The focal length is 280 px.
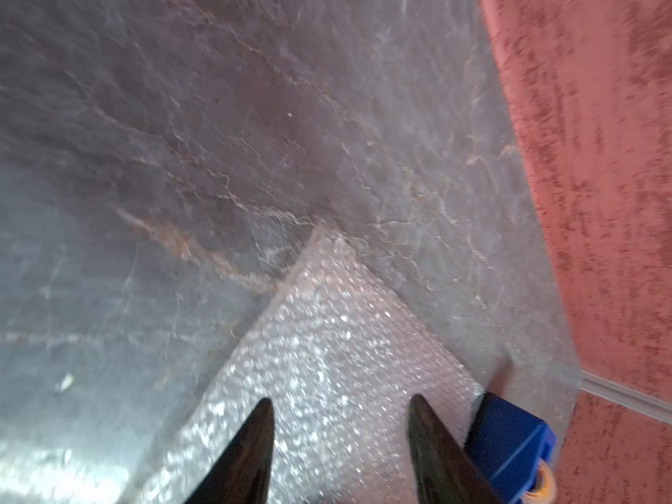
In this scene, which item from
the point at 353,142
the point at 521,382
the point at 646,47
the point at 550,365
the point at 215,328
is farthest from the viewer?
the point at 550,365

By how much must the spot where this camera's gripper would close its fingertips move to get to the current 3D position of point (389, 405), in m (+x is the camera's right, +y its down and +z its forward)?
(0.044, 0.073, 0.146)

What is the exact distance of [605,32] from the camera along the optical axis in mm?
234

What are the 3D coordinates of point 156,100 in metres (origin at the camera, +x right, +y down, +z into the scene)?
(-0.076, -0.060, 0.120)

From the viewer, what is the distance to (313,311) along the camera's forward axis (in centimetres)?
18.3

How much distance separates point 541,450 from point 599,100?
35.4 centimetres

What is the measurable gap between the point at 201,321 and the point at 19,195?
7.9 cm

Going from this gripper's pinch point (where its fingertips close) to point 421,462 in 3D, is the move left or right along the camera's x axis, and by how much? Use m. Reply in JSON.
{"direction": "right", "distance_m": 0.023}

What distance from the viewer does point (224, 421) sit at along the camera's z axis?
0.16m

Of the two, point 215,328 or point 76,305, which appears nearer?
point 76,305

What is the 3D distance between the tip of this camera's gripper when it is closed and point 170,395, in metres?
0.09

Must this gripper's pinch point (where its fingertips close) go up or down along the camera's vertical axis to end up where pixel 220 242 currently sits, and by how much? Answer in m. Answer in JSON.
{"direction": "up", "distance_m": 0.054}

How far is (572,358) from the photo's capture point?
1.957 feet

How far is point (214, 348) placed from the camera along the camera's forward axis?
148 millimetres

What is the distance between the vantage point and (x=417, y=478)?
0.09 meters

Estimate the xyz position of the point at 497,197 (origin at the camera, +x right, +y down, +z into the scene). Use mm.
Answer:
(181, -58, 312)

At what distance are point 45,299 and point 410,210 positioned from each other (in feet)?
0.70

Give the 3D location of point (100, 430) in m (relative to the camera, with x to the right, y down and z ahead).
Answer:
(-0.100, 0.071, 0.123)

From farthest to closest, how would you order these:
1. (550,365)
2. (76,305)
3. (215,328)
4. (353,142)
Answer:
(550,365) → (353,142) → (215,328) → (76,305)

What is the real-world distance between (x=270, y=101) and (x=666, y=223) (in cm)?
46.0

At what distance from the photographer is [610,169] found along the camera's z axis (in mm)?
313

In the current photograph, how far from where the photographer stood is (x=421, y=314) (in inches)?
9.99

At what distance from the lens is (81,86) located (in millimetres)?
106

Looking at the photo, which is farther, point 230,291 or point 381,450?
point 381,450

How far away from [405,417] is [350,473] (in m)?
0.07

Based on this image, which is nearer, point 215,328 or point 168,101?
point 168,101

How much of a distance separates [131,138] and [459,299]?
0.29m
